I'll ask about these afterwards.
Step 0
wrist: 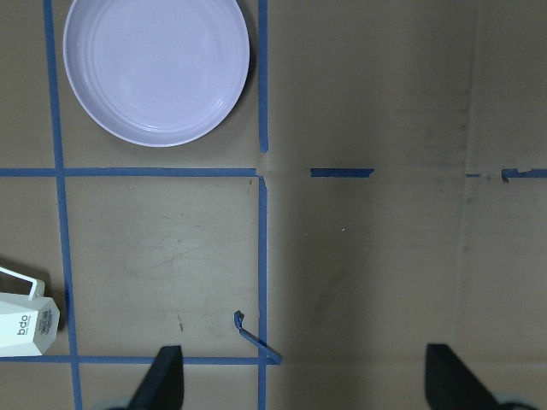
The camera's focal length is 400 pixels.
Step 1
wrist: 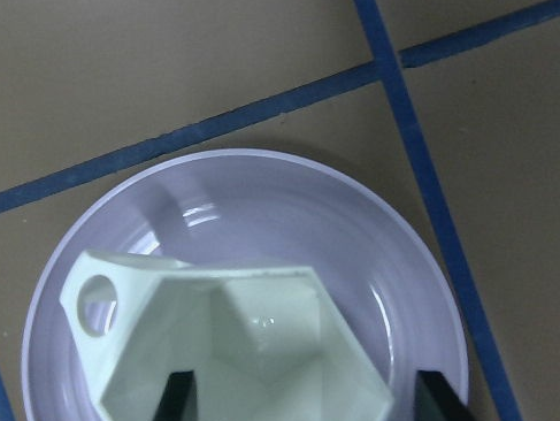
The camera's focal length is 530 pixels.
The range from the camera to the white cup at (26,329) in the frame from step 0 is 43.3 centimeters.
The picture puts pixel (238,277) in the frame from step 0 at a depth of 48.5 centimeters.
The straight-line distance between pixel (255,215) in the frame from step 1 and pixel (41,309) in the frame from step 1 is 11.2 centimeters.
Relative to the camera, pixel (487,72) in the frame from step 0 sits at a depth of 44.4 centimeters.
